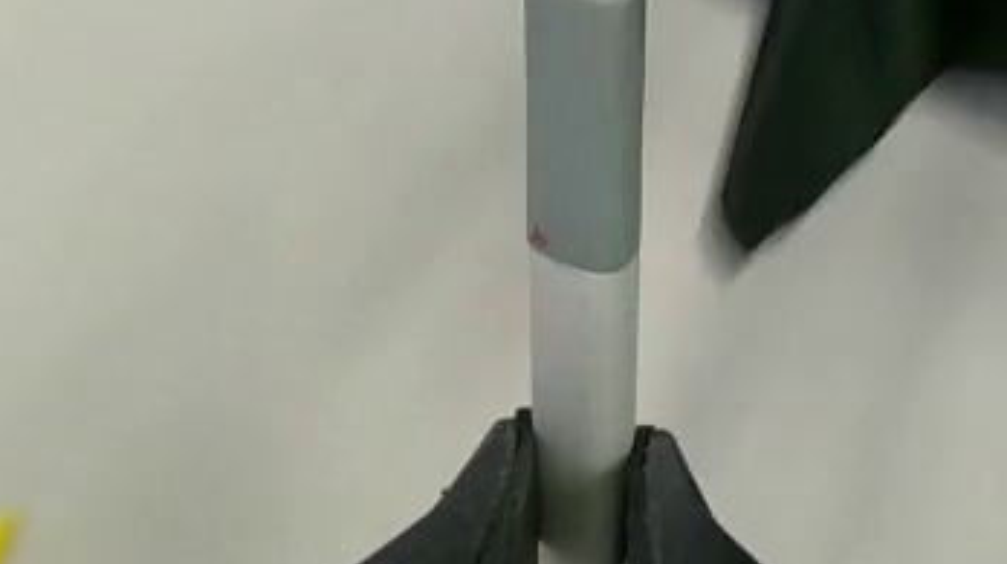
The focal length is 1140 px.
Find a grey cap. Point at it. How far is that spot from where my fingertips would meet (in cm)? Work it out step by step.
Where the fingertips would meet: at (593, 452), depth ≈ 14.9 cm
Grey cap: at (588, 7), depth ≈ 11.6 cm
Ahead = object depth − fingertip depth = 11.6 − 14.9 = -3.3 cm
Right of the fingertips ≈ 0.1 cm
Down from the fingertips ≈ -4.9 cm
Straight-line distance = √(ahead² + right² + down²) = √((-3.3)² + 0.1² + (-4.9)²) = 5.9 cm
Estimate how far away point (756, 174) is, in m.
0.22
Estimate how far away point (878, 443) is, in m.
0.59
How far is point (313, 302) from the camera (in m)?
0.55
